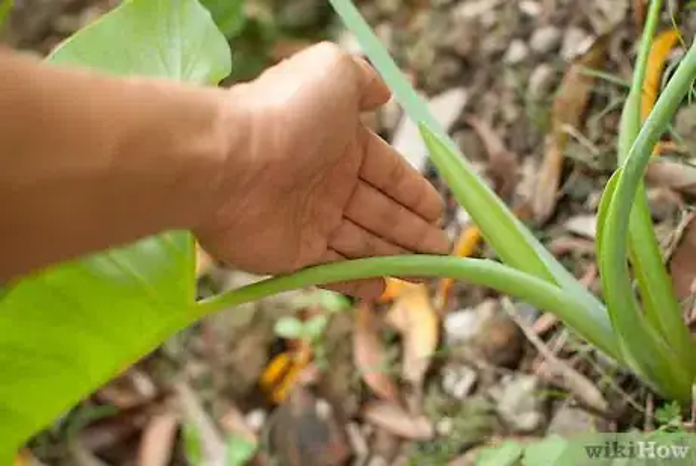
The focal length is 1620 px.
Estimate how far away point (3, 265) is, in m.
0.554
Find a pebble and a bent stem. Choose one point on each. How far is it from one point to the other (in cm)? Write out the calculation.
Pebble: pixel (519, 403), depth ≈ 81.3 cm
Bent stem: pixel (442, 271), depth ≈ 67.6 cm
Gap across the image ≈ 8.4 cm
Depth gap = 81.3 - 67.6 = 13.7 cm
Straight-line distance = sqrt(gap across the image^2 + depth gap^2) = sqrt(8.4^2 + 13.7^2) = 16.1 cm
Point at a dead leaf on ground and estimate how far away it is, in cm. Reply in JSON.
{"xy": [563, 120], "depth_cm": 86.4}
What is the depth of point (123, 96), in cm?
55.9
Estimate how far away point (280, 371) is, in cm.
91.7
